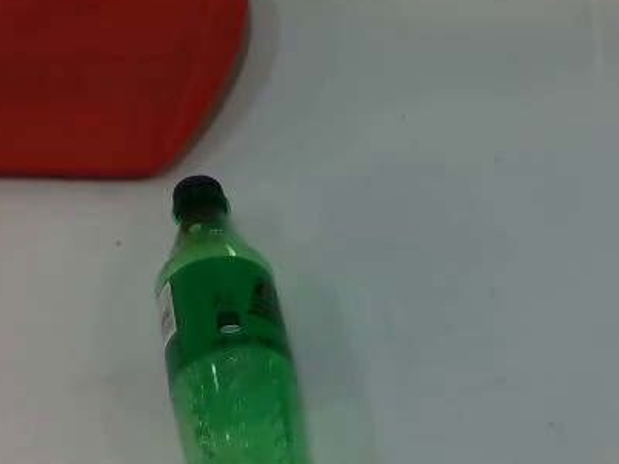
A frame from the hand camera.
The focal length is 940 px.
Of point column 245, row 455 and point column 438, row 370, point column 438, row 370 is lower.
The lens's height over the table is 39.0 centimetres.
